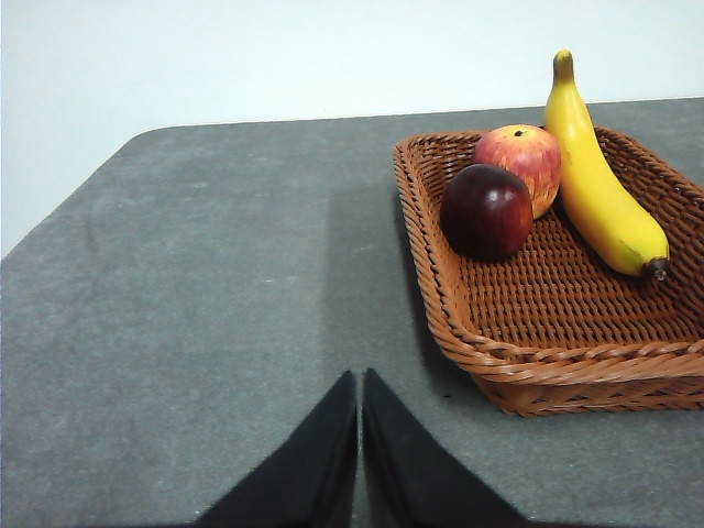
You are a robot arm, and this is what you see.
I'd like to know the distance between the wicker basket at column 553, row 332 and the dark red-purple fruit at column 485, row 208. In cm, please. Answer: 9.0 centimeters
From this photo, how wide is the dark red-purple fruit (cm)? Answer: 6.1 centimeters
